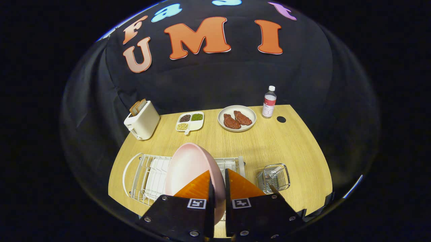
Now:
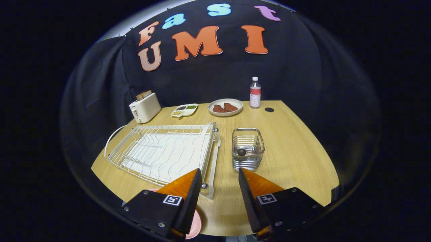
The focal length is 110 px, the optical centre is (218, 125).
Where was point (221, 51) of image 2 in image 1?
[229, 48]
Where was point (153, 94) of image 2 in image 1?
[149, 103]
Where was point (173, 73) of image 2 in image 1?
[169, 73]
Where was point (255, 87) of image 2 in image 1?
[271, 98]
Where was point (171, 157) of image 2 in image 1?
hidden
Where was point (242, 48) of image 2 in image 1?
[254, 47]
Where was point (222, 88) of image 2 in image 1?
[228, 92]
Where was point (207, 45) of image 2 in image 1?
[211, 40]
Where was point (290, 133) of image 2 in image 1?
[302, 152]
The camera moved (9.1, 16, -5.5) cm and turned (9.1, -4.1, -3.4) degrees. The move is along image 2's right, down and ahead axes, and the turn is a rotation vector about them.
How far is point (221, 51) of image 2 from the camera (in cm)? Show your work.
Match in image 1: (229, 48)
Lens distortion: too large to triangulate
Depth by eye: about 53.5 cm
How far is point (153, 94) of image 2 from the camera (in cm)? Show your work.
Match in image 1: (149, 103)
Lens distortion: too large to triangulate
Depth by eye: about 61.6 cm
